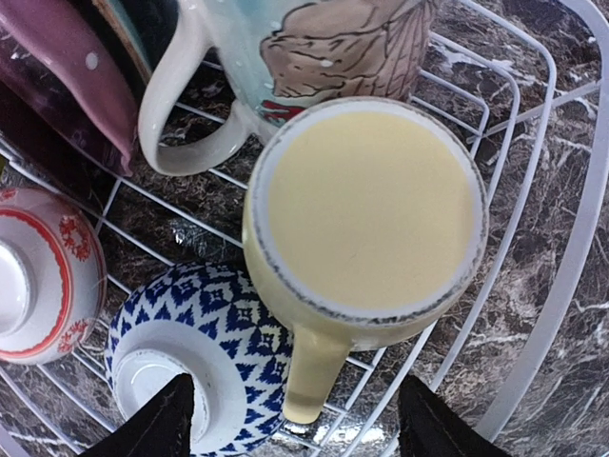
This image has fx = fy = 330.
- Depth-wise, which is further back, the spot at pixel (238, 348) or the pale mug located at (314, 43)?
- the spot at pixel (238, 348)
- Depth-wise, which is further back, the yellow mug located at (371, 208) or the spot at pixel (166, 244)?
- the spot at pixel (166, 244)
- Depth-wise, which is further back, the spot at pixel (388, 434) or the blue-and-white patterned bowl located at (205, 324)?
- the spot at pixel (388, 434)
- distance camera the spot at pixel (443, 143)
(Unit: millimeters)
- Estimated at 71 millimeters.
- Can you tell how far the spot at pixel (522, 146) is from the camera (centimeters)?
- 18.2 centimeters.
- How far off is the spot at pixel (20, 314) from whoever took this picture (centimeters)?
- About 11.2 centimeters from the camera.
